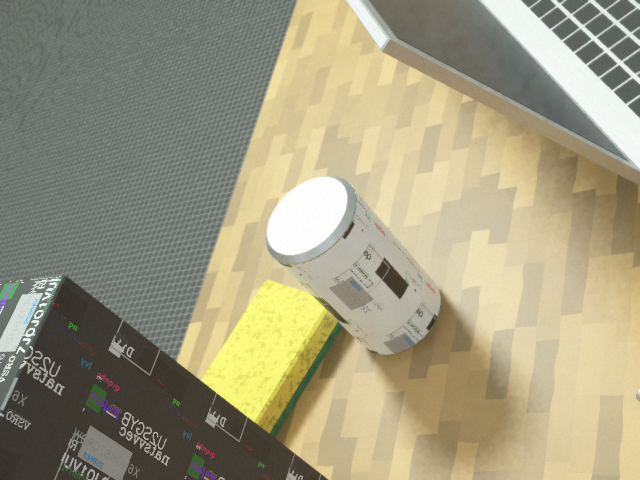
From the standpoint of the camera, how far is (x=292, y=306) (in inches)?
28.63

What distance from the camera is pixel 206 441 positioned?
42.4 centimetres

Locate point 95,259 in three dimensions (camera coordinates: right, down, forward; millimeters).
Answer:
(-502, 44, 2259)

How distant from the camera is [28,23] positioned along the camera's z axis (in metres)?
3.270

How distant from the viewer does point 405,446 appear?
2.080ft

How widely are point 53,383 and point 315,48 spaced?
64.0 cm

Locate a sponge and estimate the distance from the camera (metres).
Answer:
(273,354), 0.709 metres

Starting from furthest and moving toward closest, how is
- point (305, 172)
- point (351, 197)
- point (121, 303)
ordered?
point (121, 303), point (305, 172), point (351, 197)

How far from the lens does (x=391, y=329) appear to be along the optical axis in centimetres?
65.6

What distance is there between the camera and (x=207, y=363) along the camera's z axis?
78.0 cm

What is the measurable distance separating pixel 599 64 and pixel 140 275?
5.053 ft

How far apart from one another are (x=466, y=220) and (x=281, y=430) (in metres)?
0.197

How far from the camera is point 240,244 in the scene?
0.842 meters

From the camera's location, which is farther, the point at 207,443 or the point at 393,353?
the point at 393,353

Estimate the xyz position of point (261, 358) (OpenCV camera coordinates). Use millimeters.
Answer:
(-41, 84, 714)

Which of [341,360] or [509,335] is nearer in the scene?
[509,335]

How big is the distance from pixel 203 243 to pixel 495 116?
1.367m

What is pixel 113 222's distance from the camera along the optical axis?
2.306 metres
